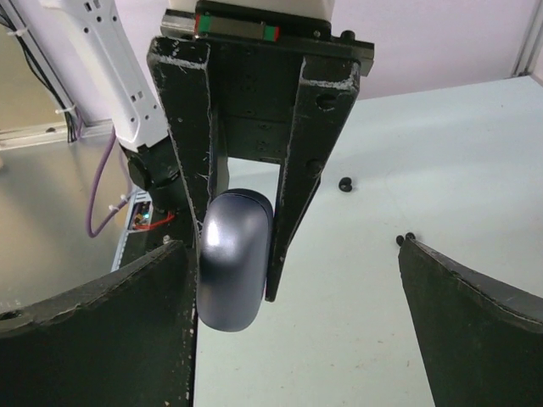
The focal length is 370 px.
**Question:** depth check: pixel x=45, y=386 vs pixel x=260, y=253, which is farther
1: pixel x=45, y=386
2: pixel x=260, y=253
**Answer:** 2

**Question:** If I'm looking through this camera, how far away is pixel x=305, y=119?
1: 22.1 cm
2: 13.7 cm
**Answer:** 2

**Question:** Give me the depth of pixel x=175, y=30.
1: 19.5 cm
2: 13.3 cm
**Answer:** 2

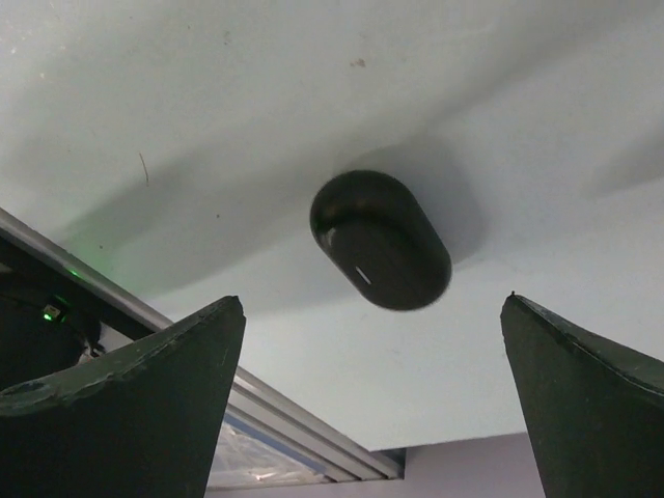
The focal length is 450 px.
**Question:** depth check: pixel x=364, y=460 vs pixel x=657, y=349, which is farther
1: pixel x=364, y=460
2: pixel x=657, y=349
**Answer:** 1

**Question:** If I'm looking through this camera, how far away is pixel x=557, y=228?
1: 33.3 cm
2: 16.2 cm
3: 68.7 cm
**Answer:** 2

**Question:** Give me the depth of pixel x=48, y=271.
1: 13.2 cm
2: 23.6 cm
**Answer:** 2

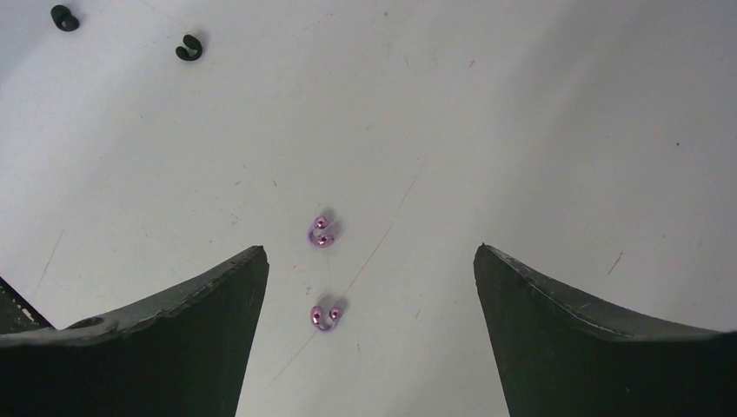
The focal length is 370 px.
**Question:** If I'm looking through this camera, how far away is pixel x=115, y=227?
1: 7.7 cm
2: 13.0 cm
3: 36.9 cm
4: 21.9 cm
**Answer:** 3

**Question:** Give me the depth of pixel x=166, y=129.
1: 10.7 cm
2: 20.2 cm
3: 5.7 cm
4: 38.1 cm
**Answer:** 4

